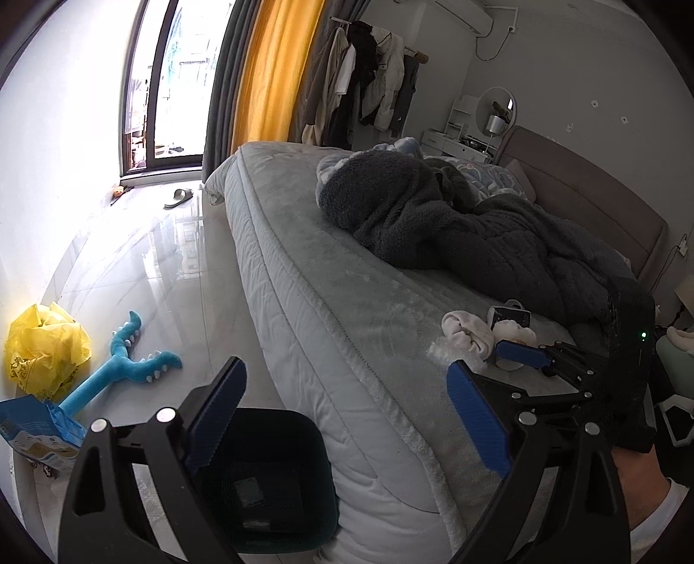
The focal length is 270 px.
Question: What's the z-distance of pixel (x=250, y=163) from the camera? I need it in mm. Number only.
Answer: 789

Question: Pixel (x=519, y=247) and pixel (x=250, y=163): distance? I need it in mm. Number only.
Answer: 827

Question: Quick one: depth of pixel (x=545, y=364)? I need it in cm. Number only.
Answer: 18.6

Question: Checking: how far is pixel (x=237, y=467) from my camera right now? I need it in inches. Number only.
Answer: 18.1

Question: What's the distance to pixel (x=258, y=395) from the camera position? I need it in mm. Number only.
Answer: 644

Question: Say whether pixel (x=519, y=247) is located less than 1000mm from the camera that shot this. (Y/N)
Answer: Y

